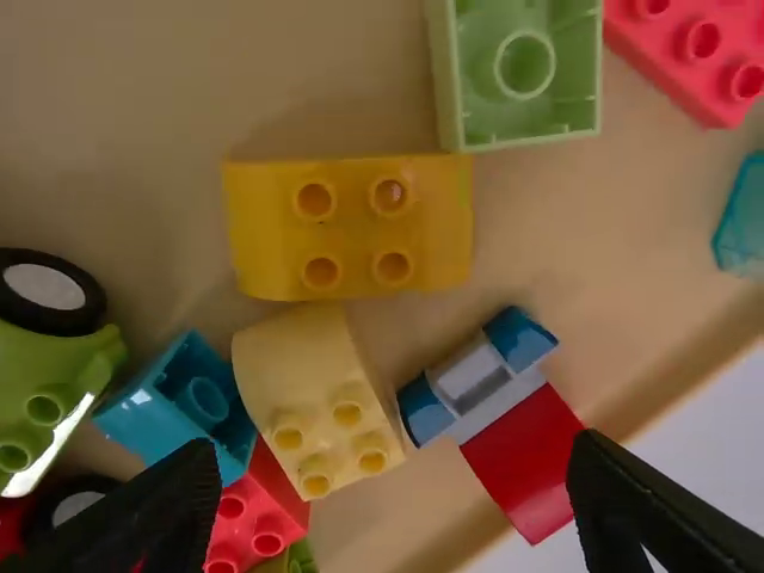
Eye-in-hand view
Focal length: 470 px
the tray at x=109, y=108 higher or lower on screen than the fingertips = higher
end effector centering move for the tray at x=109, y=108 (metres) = left 0.070 and up 0.063
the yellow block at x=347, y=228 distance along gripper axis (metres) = 0.033
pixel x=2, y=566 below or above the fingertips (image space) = below
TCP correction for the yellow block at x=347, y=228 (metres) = left 0.011 and up 0.038
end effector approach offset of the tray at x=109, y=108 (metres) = 0.052
